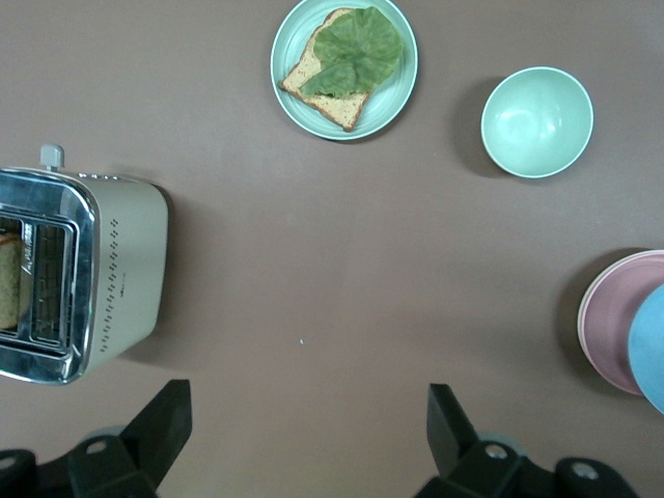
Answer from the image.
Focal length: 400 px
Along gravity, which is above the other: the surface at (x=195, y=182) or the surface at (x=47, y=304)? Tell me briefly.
The one that's higher is the surface at (x=47, y=304).

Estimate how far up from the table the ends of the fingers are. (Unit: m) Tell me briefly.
To bring its tips level with the table, the hand must descend 0.435 m.

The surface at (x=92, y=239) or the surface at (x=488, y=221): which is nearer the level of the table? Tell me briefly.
Of the surface at (x=92, y=239) and the surface at (x=488, y=221), the surface at (x=488, y=221) is lower.

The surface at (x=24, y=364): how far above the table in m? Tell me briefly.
Measured up from the table, the surface at (x=24, y=364) is at 0.173 m.

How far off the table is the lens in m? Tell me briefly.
The camera is 0.588 m above the table.

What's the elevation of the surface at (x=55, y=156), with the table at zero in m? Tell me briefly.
The surface at (x=55, y=156) is 0.127 m above the table.

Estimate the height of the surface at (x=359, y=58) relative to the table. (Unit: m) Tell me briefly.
Relative to the table, the height of the surface at (x=359, y=58) is 0.029 m.

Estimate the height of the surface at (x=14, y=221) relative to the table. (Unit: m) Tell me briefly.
Relative to the table, the height of the surface at (x=14, y=221) is 0.167 m.

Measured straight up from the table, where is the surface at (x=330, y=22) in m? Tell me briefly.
Measured up from the table, the surface at (x=330, y=22) is at 0.021 m.

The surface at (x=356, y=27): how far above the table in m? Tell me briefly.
Measured up from the table, the surface at (x=356, y=27) is at 0.027 m.

